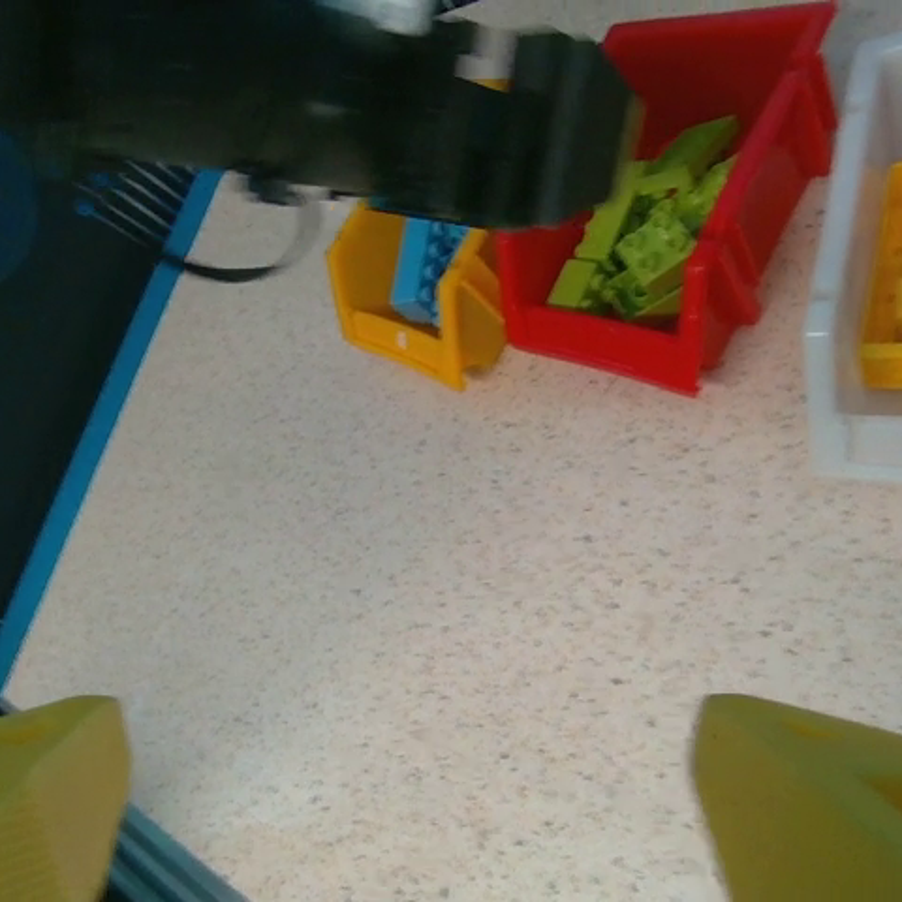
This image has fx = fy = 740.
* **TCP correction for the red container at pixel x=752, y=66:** Right: 17.8 centimeters and up: 8.7 centimeters
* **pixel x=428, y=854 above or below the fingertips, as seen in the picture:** Below
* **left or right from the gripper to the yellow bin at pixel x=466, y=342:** Right
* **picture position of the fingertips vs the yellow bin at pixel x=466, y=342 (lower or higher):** Lower
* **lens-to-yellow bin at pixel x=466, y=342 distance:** 43.7 centimeters
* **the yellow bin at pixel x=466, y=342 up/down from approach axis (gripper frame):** Down: 6.0 centimeters
